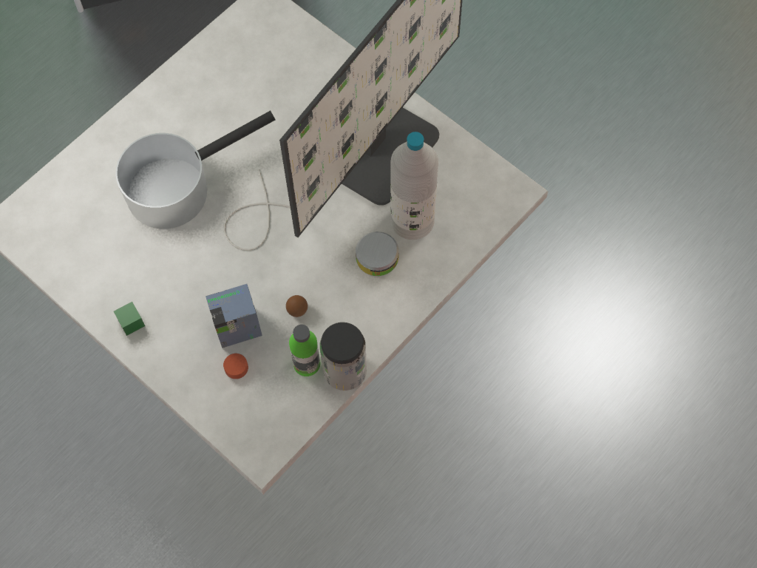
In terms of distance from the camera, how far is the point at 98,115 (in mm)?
3633

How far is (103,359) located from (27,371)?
0.676 feet

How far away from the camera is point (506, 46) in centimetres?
372.2

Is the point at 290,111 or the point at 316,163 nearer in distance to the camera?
the point at 316,163

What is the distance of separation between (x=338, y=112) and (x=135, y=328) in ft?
1.914

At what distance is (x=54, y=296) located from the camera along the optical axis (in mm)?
2365

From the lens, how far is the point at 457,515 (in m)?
3.112

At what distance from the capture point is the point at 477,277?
3.394 m

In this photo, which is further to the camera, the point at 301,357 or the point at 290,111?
the point at 290,111

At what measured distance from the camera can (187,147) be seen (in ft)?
7.945

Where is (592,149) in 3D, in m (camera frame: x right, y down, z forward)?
(0.634, -0.397, 3.566)

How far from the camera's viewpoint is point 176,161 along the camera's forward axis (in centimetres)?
248.6

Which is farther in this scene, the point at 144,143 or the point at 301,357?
the point at 144,143

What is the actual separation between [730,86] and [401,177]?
1.824m

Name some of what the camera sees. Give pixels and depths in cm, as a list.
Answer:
- ball (296, 305): 230.6 cm
- can (377, 254): 235.8 cm

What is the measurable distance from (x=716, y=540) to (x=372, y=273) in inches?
51.94

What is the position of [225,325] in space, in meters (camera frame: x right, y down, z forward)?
(-0.282, 0.076, 2.227)

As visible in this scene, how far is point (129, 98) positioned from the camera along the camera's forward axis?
8.385ft
